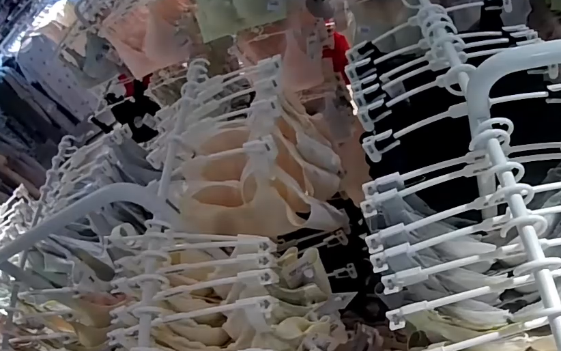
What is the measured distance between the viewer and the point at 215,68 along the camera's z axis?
1703mm

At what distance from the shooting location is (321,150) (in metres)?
0.762

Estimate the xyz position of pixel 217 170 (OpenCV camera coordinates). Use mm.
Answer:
(-122, -12, 812)

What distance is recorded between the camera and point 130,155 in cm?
85.0

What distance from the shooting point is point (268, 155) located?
1.940 ft

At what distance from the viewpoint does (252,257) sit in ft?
1.614

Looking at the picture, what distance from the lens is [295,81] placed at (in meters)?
1.418

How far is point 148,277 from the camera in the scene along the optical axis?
1.528 ft

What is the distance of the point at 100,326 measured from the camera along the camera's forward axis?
0.686 metres

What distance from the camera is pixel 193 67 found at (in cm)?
70.6
